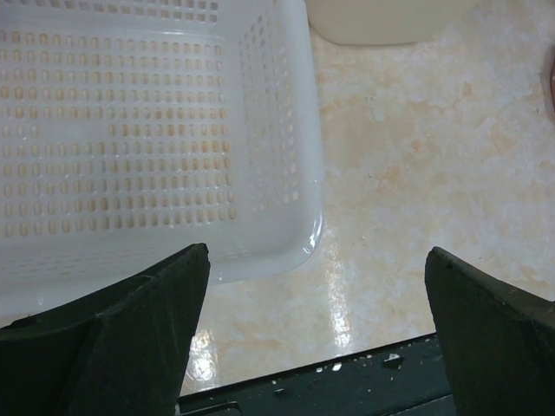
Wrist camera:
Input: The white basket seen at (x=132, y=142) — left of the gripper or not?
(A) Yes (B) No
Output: A
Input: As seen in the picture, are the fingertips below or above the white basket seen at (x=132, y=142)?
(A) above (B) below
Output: B
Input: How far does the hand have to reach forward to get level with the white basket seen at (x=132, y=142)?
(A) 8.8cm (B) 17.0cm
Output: B
